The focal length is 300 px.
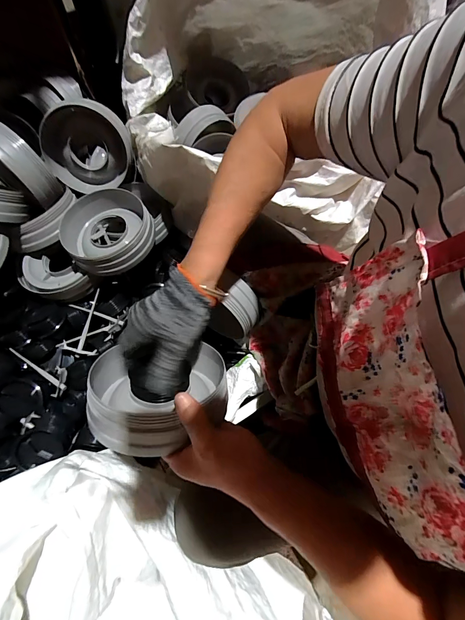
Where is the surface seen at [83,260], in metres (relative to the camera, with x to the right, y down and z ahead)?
(-0.255, -0.085, 0.515)

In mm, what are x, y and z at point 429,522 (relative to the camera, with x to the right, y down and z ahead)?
(138, 148, 210)

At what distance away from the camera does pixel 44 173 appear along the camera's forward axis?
1.740 feet

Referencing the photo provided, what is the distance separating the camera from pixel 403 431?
232 mm

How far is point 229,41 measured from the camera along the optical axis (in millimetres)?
770

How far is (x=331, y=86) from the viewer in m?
0.255

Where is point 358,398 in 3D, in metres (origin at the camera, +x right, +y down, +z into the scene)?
(0.115, 0.081, 0.275)

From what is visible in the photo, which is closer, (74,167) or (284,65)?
(74,167)

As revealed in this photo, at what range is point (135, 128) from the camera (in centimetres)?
60.8

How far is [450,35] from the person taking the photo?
181 mm

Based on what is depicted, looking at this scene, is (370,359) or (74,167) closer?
(370,359)

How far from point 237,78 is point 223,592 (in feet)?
3.566

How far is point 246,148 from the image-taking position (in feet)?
1.019

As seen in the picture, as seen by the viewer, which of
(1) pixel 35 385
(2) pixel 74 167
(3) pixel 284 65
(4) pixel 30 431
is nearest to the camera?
(4) pixel 30 431

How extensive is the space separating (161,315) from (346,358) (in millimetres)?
183

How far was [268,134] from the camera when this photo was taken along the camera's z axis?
306 millimetres

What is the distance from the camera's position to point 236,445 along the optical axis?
0.287 metres

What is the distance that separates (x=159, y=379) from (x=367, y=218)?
0.657m

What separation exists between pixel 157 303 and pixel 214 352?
0.120 meters

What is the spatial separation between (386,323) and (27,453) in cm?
52.9

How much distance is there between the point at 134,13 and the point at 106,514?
33.87 inches

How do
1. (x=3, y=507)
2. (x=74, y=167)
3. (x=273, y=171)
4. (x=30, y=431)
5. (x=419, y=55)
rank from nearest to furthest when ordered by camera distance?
(x=419, y=55) < (x=273, y=171) < (x=3, y=507) < (x=30, y=431) < (x=74, y=167)

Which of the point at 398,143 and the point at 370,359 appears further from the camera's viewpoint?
the point at 370,359
